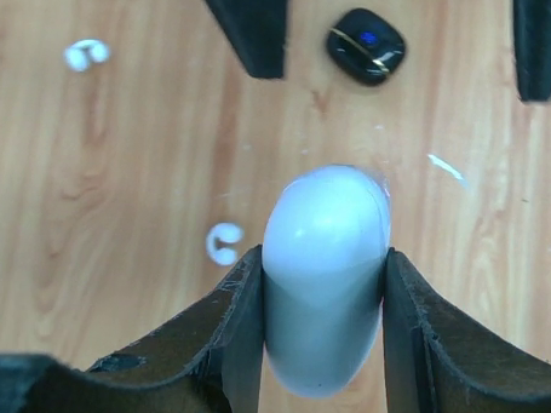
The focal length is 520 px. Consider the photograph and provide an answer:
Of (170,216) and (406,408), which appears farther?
(170,216)

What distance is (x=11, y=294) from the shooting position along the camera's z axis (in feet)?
1.236

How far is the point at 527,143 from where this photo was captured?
345mm

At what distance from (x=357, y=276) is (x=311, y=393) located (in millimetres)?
36

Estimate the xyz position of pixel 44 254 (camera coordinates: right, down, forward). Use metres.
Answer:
(-0.157, 0.033, 0.377)

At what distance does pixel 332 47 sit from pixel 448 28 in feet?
0.287

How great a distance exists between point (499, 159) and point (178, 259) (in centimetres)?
23.0

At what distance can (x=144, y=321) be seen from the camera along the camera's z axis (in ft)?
1.191

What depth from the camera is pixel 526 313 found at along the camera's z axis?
332 millimetres

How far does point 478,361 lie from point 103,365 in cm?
5.3

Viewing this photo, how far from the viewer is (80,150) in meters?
0.384

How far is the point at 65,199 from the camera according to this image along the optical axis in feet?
1.248

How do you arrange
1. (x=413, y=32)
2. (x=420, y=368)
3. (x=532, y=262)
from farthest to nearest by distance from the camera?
(x=413, y=32) → (x=532, y=262) → (x=420, y=368)

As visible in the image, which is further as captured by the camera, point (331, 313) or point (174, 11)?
point (174, 11)

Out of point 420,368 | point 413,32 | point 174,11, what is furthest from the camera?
point 174,11

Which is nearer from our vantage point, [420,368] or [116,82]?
[420,368]

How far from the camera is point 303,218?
120 millimetres

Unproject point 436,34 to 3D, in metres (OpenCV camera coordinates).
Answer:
(0.115, -0.123, 0.362)

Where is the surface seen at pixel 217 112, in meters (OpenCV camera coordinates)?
(-0.040, -0.067, 0.375)

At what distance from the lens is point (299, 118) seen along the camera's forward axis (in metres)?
0.367

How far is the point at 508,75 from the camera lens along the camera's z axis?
1.156 feet

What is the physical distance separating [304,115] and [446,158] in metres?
0.103

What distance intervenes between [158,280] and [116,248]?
1.43 inches
